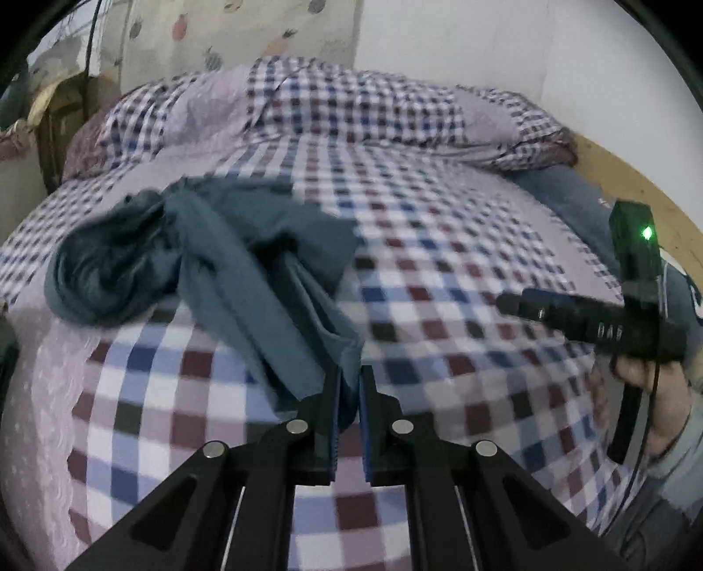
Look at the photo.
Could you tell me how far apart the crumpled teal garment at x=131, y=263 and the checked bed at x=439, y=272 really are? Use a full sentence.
The distance separating the crumpled teal garment at x=131, y=263 and the checked bed at x=439, y=272 is roughly 34.0 cm.
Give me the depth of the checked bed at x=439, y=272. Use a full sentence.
The checked bed at x=439, y=272 is at a depth of 30.9 cm.
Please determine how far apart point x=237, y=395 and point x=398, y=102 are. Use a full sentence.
The segment joining point x=237, y=395 and point x=398, y=102 has a length of 80.7 cm.
